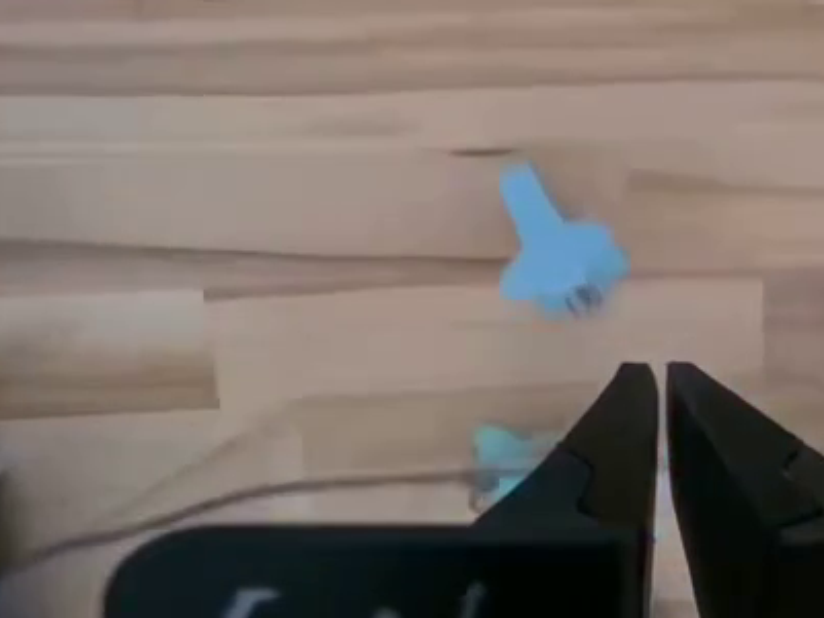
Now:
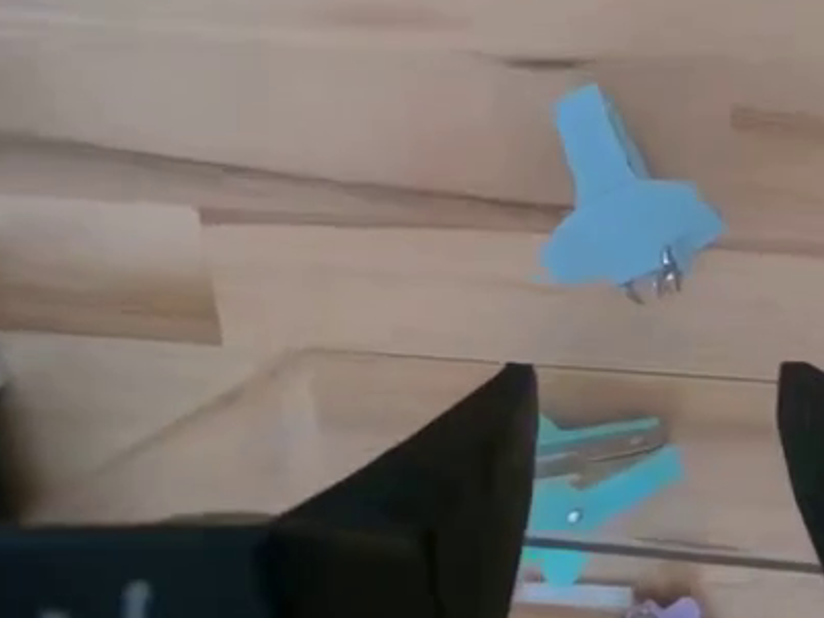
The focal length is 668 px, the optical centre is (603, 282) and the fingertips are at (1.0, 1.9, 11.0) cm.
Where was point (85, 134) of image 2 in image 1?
[101, 237]
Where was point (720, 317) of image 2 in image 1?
[635, 329]
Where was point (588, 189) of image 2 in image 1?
[530, 235]
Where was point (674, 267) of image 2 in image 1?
[597, 292]
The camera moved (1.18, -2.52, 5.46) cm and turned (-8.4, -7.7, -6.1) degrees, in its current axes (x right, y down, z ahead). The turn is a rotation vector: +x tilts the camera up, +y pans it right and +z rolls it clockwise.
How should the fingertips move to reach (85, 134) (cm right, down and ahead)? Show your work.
Same point in image 1: (101, 237)
Lens distortion: small
Corrected for the turn = (101, 237) rotated by (8.4, 7.7, 6.1) degrees = (231, 99)
Disparity in x = 231 − 85 = 146 px
Pixels from centre = 231 − 603 = -372 px
Depth = (focal length × move right − pixels from centre × move ahead) ÷ disparity = (668 × 1.18 − (-372) × 5.46) ÷ 146 = (788.24 − (-2031.12)) ÷ 146 = 2819.36 ÷ 146 = 19.3 cm
Right of the camera ≈ -15.2 cm
Down from the camera ≈ -4.3 cm
From the fingertips = (right, down, depth) − fingertips = (-15.2, -4.3, 19.3) − (1.0, 1.9, 11.0) = (-16.2, -6.2, 8.3) cm
If I closed now, would that point be between the fingertips? no
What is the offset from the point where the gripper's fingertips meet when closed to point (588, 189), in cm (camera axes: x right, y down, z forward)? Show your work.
Same point in image 1: (530, 235)
Lens distortion: small
Corrected for the turn = (530, 235) rotated by (8.4, 7.7, 6.1) degrees = (630, 133)
Disparity in y = 133 − 189 = -56 px
Pixels from centre = 133 − 282 = -149 px
Depth = (focal length × move down − pixels from centre × move ahead) ÷ disparity = (668 × (-2.52) − (-149) × 5.46) ÷ (-56) = (-1683.36 − (-813.54)) ÷ (-56) = -869.82 ÷ (-56) = 15.5 cm
Right of the camera = (x − centre x) × depth ÷ focal length = (588 − 603) × 15.5 ÷ 668 = -0.3 cm
Down from the camera = (y − centre y) × depth ÷ focal length = (189 − 282) × 15.5 ÷ 668 = -2.2 cm
From the fingertips = (right, down, depth) − fingertips = (-0.3, -2.2, 15.5) − (1.0, 1.9, 11.0) = (-1.3, -4.1, 4.5) cm
If I closed now, would that point be between the fingertips? no
